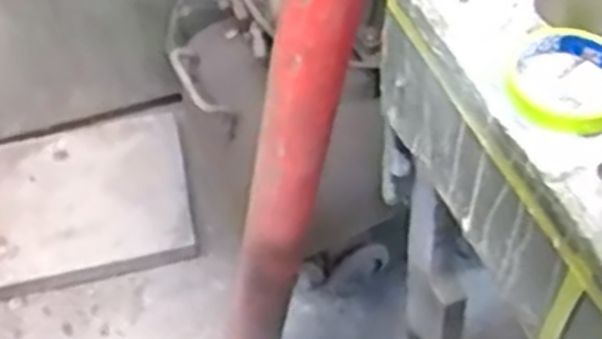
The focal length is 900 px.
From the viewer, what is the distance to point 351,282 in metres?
1.358

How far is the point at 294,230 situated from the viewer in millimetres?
1002

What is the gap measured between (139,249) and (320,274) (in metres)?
0.287

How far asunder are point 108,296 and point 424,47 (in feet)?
2.787

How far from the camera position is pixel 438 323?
100.9cm

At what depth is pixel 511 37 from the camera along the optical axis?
0.659 m

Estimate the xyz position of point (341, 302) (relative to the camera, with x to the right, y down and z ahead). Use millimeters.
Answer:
(61, 201, 1358)

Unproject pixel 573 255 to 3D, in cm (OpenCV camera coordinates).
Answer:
(17.4, 5.5, 57.2)

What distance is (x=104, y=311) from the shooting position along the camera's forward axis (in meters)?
1.373

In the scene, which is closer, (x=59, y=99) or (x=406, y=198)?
(x=406, y=198)

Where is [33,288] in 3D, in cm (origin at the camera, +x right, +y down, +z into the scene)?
(-40.8, 18.1, 138.5)

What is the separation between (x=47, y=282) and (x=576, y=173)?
1000 mm

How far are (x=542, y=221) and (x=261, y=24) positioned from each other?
51.2 cm

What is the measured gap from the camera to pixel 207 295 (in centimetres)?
140.1

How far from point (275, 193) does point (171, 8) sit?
0.534 metres

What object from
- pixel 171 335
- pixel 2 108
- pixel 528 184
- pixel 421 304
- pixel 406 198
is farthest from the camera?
pixel 2 108

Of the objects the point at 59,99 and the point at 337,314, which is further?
the point at 59,99

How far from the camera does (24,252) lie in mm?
1406

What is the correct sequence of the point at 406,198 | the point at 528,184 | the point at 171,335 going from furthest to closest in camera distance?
the point at 171,335, the point at 406,198, the point at 528,184

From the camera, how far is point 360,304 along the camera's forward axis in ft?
4.439

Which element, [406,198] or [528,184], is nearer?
[528,184]

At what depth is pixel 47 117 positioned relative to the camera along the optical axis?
1.539 metres

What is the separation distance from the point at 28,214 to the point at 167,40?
357 millimetres
